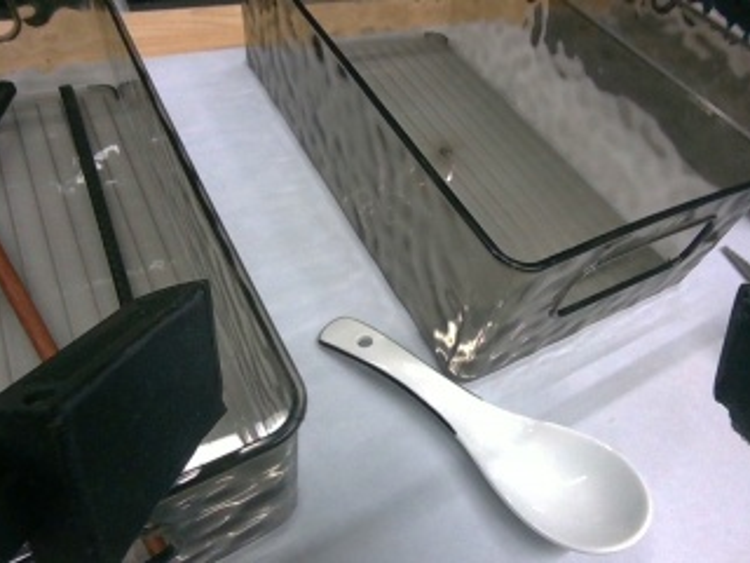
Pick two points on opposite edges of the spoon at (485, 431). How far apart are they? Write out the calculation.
True size ≈ 13.4 cm
Opposite edges: (329, 327), (643, 536)
Size in pixels = √((643 - 329)² + (536 - 327)²) = 377 px
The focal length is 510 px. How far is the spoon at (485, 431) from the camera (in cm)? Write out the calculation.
Depth = focal length · true size / size in pixels = 510 · 13.4 / 377 = 18.1 cm
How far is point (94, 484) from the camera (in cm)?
5.8
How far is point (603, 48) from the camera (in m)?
0.27
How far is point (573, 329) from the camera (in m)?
0.23
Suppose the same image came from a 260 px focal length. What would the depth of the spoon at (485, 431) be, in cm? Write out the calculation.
Depth = focal length · true size / size in pixels = 260 · 13.4 / 377 = 9.2 cm
